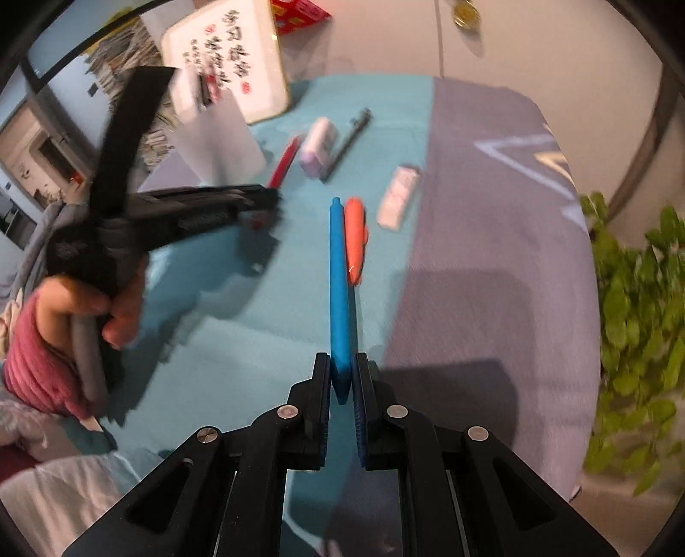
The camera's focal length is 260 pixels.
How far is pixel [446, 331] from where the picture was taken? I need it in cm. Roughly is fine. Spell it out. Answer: fourteen centimetres
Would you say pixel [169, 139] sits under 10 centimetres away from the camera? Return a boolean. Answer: false
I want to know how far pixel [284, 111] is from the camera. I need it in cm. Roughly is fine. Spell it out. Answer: thirty centimetres
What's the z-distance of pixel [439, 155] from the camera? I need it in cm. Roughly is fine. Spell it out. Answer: twenty centimetres
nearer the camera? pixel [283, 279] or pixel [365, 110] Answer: pixel [283, 279]
